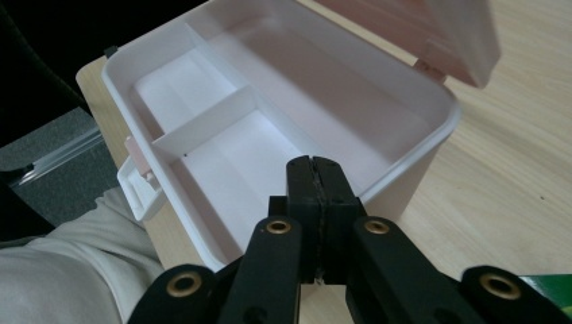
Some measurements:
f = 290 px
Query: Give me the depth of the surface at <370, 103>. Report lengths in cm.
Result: 19.8 cm
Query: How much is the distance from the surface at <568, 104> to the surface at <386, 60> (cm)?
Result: 25.1 cm
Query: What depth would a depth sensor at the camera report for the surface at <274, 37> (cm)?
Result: 25.4 cm
